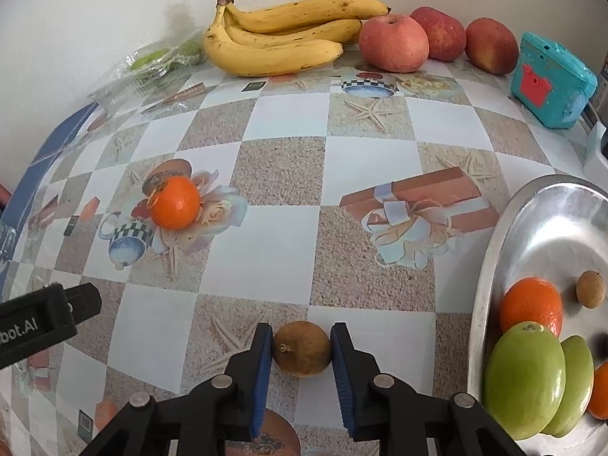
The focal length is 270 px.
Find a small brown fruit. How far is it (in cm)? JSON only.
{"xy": [302, 354], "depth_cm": 10.7}
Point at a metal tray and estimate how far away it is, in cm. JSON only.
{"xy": [493, 263], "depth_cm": 9.7}
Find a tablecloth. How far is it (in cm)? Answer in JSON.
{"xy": [281, 205], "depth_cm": 16.6}
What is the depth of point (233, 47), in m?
0.22
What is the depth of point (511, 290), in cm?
10.0
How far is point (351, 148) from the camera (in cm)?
17.5
